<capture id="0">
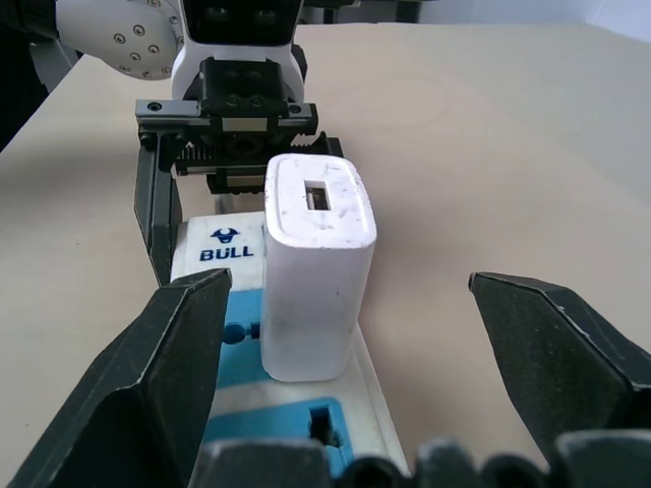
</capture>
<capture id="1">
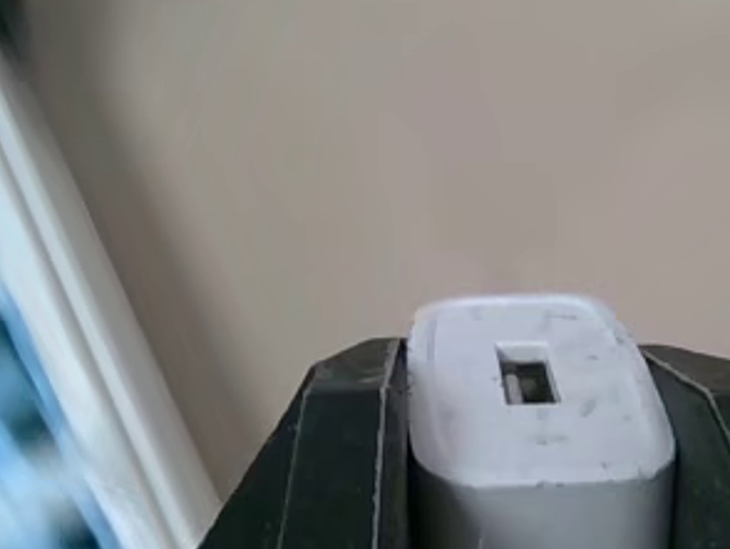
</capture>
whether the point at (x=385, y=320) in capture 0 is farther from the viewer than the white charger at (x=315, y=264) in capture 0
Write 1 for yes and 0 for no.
1
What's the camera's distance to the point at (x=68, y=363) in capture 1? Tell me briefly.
It's 17.7cm away.
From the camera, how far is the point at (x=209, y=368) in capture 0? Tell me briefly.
About 8.4cm from the camera.
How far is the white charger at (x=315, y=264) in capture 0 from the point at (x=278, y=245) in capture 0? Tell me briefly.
Roughly 1.0cm in a straight line.
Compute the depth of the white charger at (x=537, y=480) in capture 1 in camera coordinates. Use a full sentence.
The camera is 7.6cm from the white charger at (x=537, y=480) in capture 1.
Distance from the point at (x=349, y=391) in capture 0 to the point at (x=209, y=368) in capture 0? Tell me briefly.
Best guess: 4.6cm.
